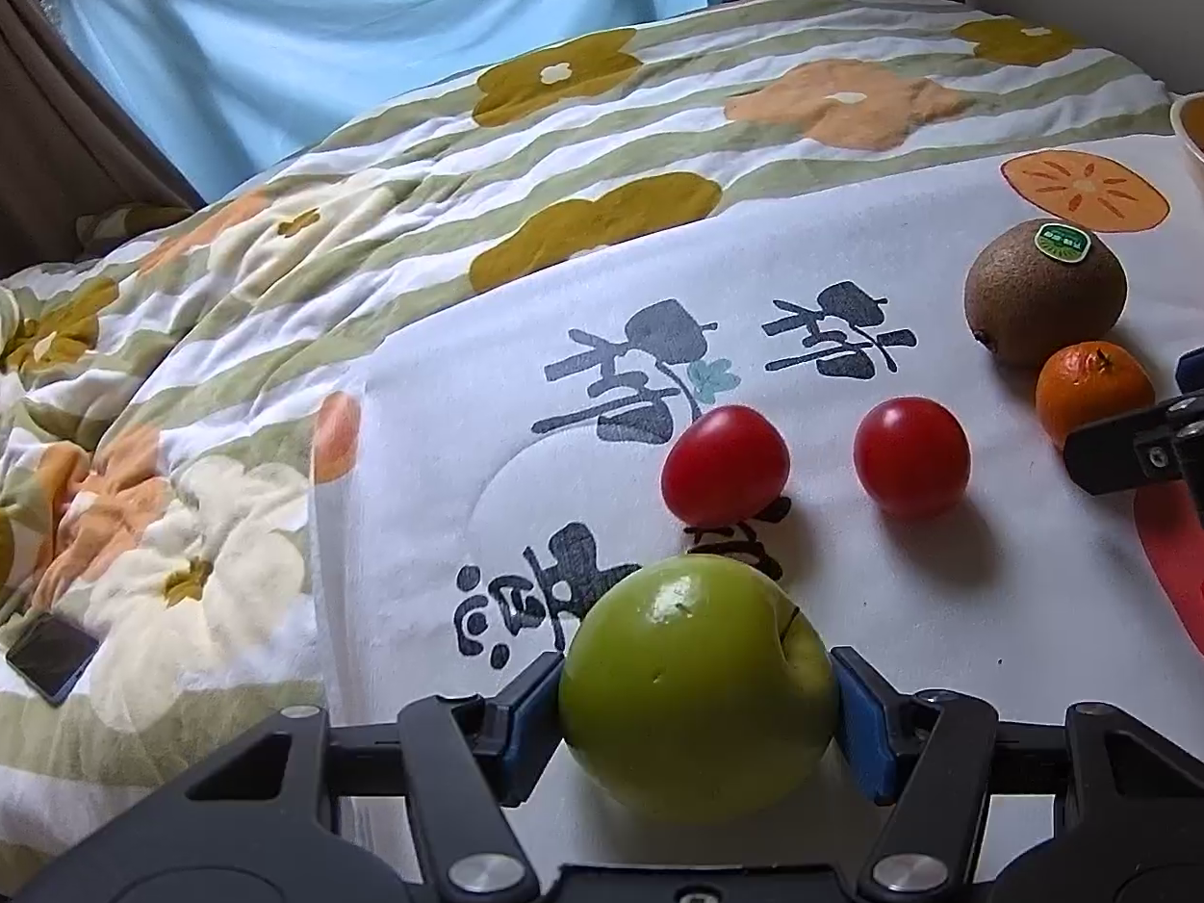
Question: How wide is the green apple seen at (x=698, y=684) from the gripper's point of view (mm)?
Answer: approximately 48 mm

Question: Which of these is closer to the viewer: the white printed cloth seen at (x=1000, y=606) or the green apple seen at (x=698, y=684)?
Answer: the green apple

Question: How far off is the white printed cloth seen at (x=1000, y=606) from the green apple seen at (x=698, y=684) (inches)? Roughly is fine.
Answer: approximately 4 in

